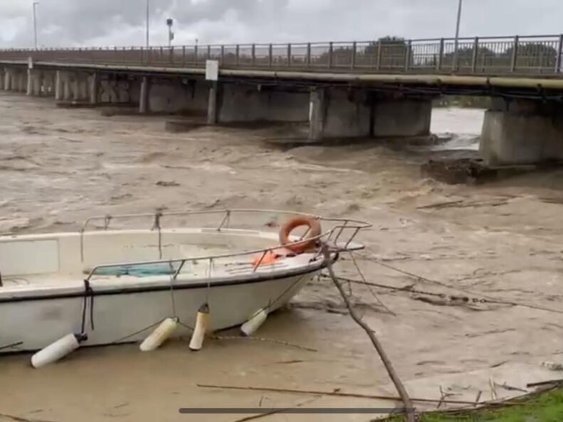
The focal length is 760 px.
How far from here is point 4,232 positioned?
17.0 meters

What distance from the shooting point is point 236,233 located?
12.4 metres

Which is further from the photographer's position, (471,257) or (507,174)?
(507,174)

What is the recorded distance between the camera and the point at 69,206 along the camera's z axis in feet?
67.4

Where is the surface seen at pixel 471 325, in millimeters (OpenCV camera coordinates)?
(2851, 1713, 11338)

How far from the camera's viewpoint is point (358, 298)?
1248 centimetres

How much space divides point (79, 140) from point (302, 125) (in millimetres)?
16734

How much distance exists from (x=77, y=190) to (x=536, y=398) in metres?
18.0

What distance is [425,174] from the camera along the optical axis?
27062mm

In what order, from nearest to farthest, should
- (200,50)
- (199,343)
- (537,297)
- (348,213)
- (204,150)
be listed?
(199,343) < (537,297) < (348,213) < (204,150) < (200,50)

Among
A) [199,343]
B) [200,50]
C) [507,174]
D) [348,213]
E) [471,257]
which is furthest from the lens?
[200,50]

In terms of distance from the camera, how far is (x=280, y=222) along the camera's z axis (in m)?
17.7

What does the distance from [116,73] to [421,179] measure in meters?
43.4

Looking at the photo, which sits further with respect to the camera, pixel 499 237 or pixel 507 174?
pixel 507 174

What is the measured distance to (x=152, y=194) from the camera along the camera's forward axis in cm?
2273

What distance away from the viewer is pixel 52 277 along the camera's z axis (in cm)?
1118

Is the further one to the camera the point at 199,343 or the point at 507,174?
the point at 507,174

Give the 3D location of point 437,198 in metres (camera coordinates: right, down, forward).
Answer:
(4.73, -0.37, 22.94)

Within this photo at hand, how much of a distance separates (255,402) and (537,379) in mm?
3405

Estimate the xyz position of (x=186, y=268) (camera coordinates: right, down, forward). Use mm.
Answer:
(-1384, 837, 11091)

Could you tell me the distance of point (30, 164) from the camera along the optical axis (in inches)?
1131

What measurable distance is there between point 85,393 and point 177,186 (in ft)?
52.1

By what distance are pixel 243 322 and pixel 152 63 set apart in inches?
1825
